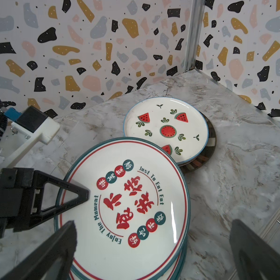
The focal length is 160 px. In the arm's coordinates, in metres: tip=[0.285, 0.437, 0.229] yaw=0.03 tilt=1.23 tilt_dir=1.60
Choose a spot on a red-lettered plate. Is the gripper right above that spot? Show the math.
Red-lettered plate: pixel (127, 205)
Where the gripper would land: (155, 269)
Offset right in the picture ~ -0.043 m
Offset up in the picture ~ 0.070 m
Picture right, in the arm's axes = (cos(yaw), sin(yaw)) = (cos(0.03), sin(0.03)) = (1.000, 0.030)
Picture up, in the arm's axes = (-sin(yaw), cos(yaw)) = (-0.030, 1.000)
Move = offset right * picture right + offset up * picture up = -0.043 * (1.000, 0.030) + 0.070 * (-0.030, 1.000) = (-0.045, 0.069) m
Target = tip + move = (0.285, 0.437) + (-0.045, 0.069) = (0.240, 0.506) m
Distance to move = sqrt((-0.045)**2 + 0.069**2) = 0.082 m
Lined up (within 0.02 m)? 0.082 >= 0.02, so no
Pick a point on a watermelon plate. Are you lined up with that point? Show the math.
Watermelon plate: pixel (166, 128)
Where the gripper would land: (155, 269)
Offset right in the picture ~ 0.027 m
Offset up in the picture ~ 0.261 m
Picture right, in the arm's axes = (cos(yaw), sin(yaw)) = (cos(0.03), sin(0.03)) = (1.000, 0.030)
Picture up, in the arm's axes = (-sin(yaw), cos(yaw)) = (-0.030, 1.000)
Move = offset right * picture right + offset up * picture up = 0.027 * (1.000, 0.030) + 0.261 * (-0.030, 1.000) = (0.019, 0.262) m
Target = tip + move = (0.285, 0.437) + (0.019, 0.262) = (0.304, 0.699) m
Distance to move = sqrt(0.019**2 + 0.262**2) = 0.263 m
Lined up (within 0.02 m)? 0.263 >= 0.02, so no
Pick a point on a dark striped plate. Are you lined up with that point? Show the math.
Dark striped plate: pixel (207, 150)
Where the gripper would land: (155, 269)
Offset right in the picture ~ 0.118 m
Offset up in the picture ~ 0.204 m
Picture right, in the arm's axes = (cos(yaw), sin(yaw)) = (cos(0.03), sin(0.03)) = (1.000, 0.030)
Picture up, in the arm's axes = (-sin(yaw), cos(yaw)) = (-0.030, 1.000)
Move = offset right * picture right + offset up * picture up = 0.118 * (1.000, 0.030) + 0.204 * (-0.030, 1.000) = (0.112, 0.208) m
Target = tip + move = (0.285, 0.437) + (0.112, 0.208) = (0.397, 0.645) m
Distance to move = sqrt(0.112**2 + 0.208**2) = 0.236 m
Lined up (within 0.02 m)? 0.236 >= 0.02, so no
